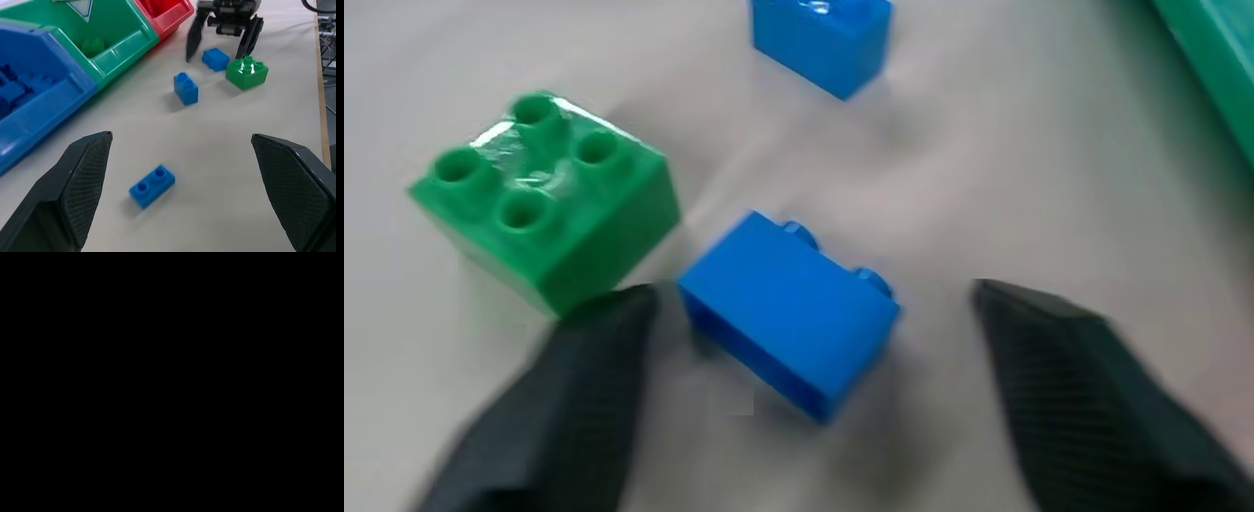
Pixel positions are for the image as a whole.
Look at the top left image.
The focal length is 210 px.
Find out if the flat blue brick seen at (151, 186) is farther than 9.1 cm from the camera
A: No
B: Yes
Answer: B
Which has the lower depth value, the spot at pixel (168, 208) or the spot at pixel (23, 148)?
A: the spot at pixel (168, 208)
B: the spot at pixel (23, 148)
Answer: A
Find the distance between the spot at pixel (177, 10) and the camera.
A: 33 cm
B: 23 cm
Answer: A
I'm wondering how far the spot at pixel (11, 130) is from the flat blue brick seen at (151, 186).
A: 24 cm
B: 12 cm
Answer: B
